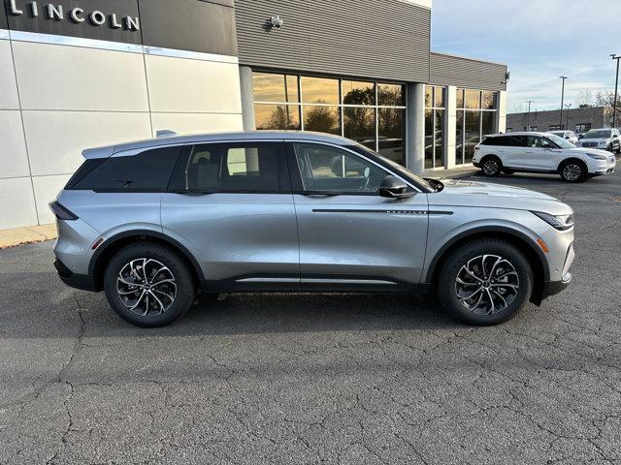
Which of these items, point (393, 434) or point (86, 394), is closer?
point (393, 434)

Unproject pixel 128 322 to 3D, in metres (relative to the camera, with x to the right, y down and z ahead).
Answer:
(-1.73, 0.85, 4.45)

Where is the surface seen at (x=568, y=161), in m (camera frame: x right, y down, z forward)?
(8.86, -2.45, 16.11)

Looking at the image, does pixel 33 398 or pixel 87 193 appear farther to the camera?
pixel 87 193

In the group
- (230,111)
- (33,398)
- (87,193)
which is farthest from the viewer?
(230,111)

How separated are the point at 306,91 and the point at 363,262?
1208 cm

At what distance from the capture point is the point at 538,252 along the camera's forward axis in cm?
410

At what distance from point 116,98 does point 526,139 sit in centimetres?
1410

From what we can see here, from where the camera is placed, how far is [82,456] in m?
2.64

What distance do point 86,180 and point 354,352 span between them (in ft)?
9.64

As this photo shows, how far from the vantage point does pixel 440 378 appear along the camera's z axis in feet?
11.1

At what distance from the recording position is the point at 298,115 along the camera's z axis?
49.4 ft

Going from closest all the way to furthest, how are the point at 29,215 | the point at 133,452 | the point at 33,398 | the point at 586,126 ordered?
the point at 133,452 < the point at 33,398 < the point at 29,215 < the point at 586,126

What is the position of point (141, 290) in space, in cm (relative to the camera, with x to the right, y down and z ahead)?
(-158, 54, 437)

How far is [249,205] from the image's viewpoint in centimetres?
421

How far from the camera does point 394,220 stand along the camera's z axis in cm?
412

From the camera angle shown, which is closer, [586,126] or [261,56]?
[261,56]

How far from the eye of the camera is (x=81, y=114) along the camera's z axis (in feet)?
32.8

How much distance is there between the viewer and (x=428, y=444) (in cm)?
267

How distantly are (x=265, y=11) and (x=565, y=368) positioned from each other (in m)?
12.5

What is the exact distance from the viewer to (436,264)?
422 centimetres

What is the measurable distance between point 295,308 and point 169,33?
8757 millimetres

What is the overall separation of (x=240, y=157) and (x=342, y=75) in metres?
12.7
